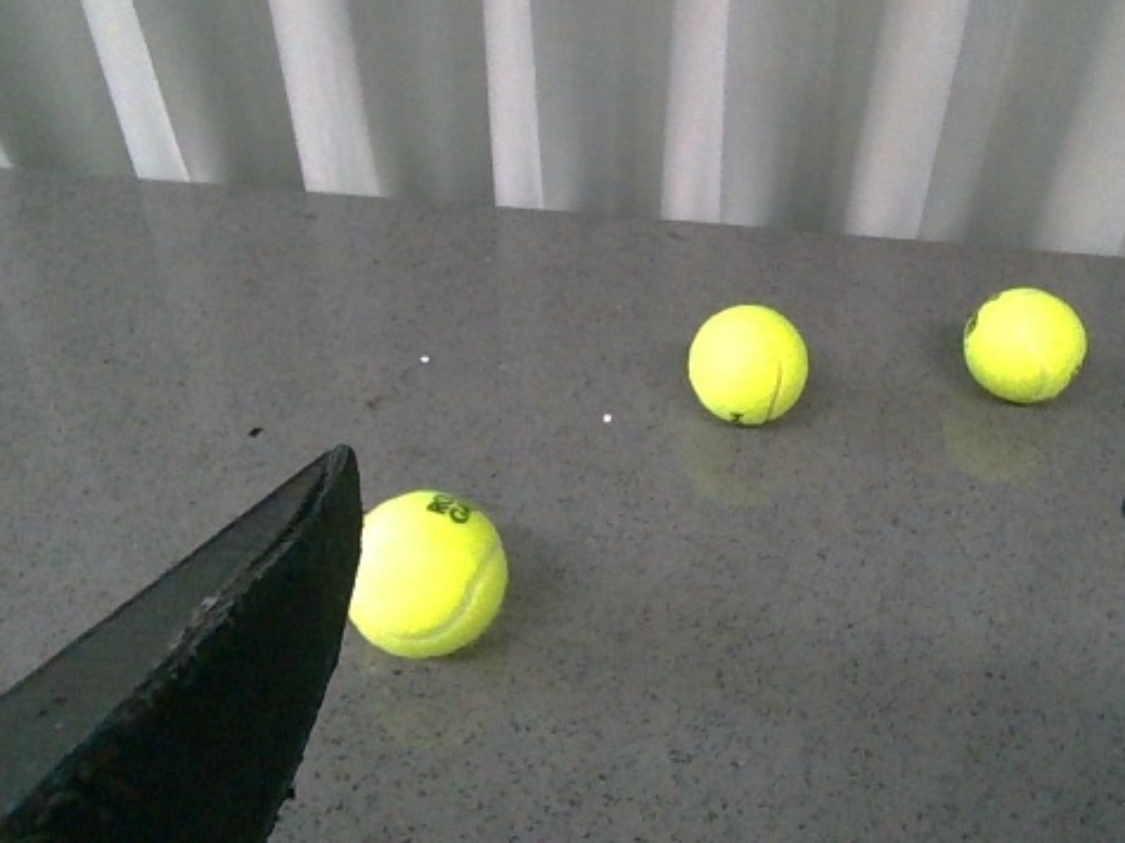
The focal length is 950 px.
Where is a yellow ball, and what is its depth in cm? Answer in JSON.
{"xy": [429, 574], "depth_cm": 36.2}
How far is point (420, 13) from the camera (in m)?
0.70
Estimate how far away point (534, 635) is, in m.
0.41
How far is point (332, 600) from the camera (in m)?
0.09
